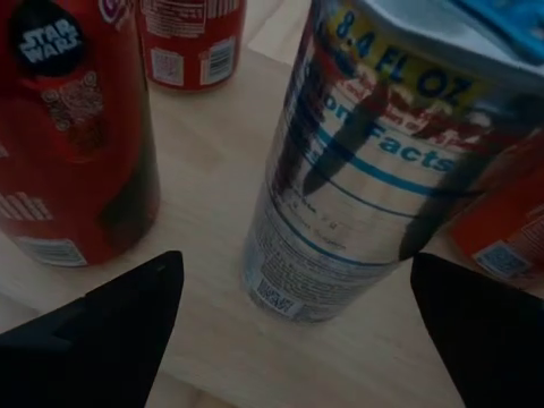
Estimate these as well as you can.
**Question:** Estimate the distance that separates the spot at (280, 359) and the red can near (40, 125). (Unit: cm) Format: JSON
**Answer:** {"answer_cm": 12.8}

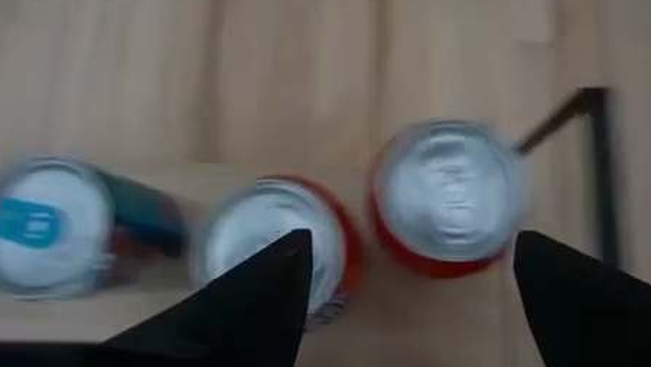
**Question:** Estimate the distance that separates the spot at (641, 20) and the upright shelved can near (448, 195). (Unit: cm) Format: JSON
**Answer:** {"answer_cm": 29.5}

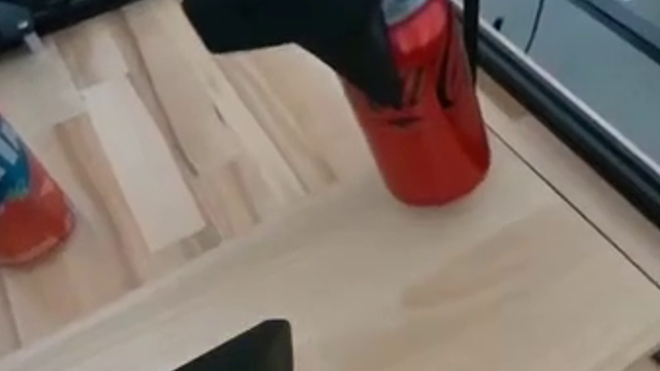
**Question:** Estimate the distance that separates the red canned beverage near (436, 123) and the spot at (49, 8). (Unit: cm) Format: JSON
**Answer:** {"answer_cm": 47.8}

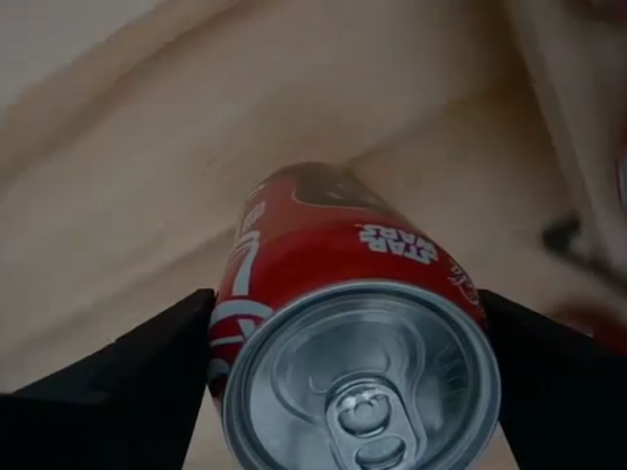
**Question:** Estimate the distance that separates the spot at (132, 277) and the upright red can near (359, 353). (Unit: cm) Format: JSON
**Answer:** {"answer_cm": 15.5}

